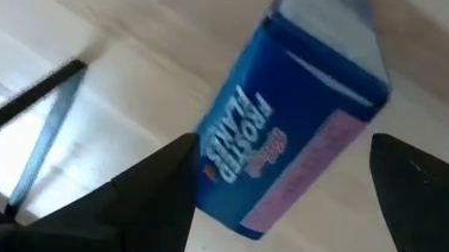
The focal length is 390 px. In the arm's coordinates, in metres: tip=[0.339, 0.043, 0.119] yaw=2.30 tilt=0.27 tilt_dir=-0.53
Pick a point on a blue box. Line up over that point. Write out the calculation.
Blue box: at (289, 94)
Going straight down, the gripper lands at: (291, 152)
Gap right in the image ≈ -0.001 m
Gap up in the image ≈ 0.018 m
Image right, in the arm's axes = (cos(yaw), sin(yaw)) = (cos(2.30), sin(2.30)) = (-0.666, 0.746)
Image up, in the arm's axes = (-sin(yaw), cos(yaw)) = (-0.746, -0.666)
Move = gap right · image right + gap up · image up = -0.001 · (-0.666, 0.746) + 0.018 · (-0.746, -0.666) = (-0.013, -0.013) m
Target = tip + move = (0.339, 0.043) + (-0.013, -0.013) = (0.326, 0.030) m
Length of the move = √((-0.013)² + (-0.013)²) = 0.018 m
Lined up before the move (within 0.02 m)? 0.018 < 0.02, so yes
